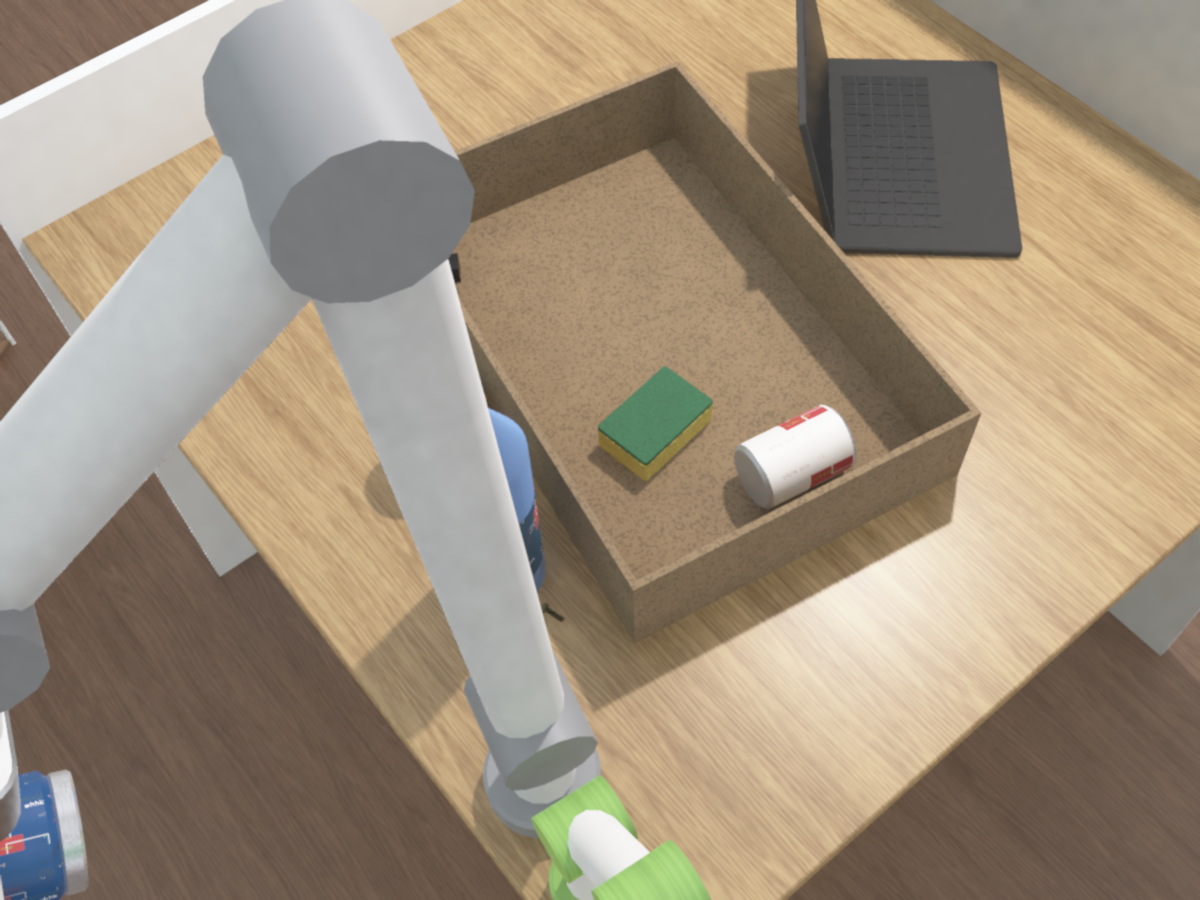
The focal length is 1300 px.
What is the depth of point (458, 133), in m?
1.71
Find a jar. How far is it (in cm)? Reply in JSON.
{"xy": [45, 841], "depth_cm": 83.3}
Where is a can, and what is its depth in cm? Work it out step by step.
Pixel: (795, 456)
Edges: (742, 482), (849, 429)
Span in the image = sqrt((849 - 742)**2 + (482 - 429)**2) = 119 px
Real span ~ 12.4 cm
Depth = focal length * real span / span in the image = 1300 * 12.4 / 119 = 135.5 cm
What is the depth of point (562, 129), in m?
1.57
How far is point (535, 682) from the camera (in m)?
0.96
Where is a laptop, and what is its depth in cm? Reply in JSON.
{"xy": [905, 151], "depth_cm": 164.4}
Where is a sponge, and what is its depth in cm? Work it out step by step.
Pixel: (655, 423)
Edges: (617, 458), (693, 386)
Span in the image = sqrt((693 - 617)**2 + (458 - 386)**2) = 105 px
Real span ~ 11.7 cm
Depth = focal length * real span / span in the image = 1300 * 11.7 / 105 = 144.9 cm
